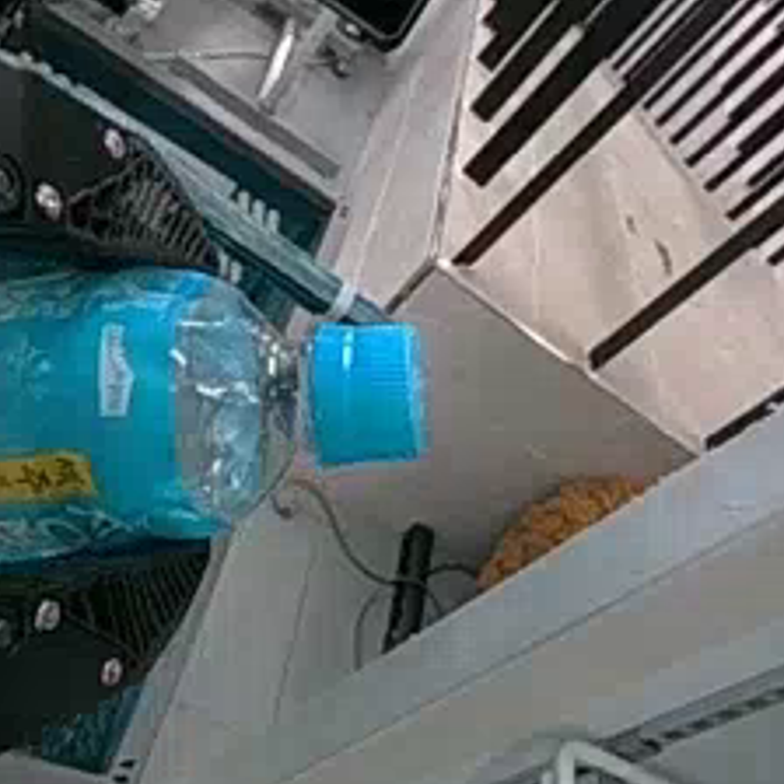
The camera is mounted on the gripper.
(1) Confirm or deny: the cap is wider than 6 cm. Return a boolean.
Solution: false
(2) How much distance separates the camera from the cap? Use cm. No need to be exact. Number only.
Solution: 17
